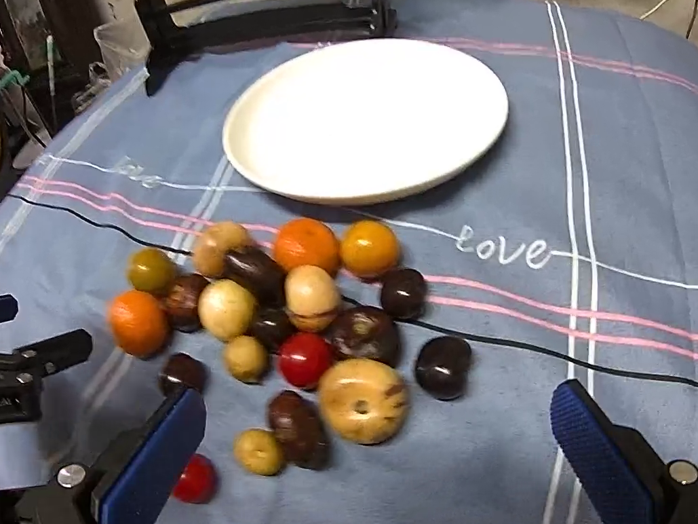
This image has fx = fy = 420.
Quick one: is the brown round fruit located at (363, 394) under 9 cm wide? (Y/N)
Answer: Y
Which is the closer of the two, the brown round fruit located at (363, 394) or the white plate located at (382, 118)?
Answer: The brown round fruit
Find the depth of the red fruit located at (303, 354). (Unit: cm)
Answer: 22.8 cm
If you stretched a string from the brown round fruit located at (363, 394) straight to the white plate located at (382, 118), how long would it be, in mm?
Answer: 267 mm
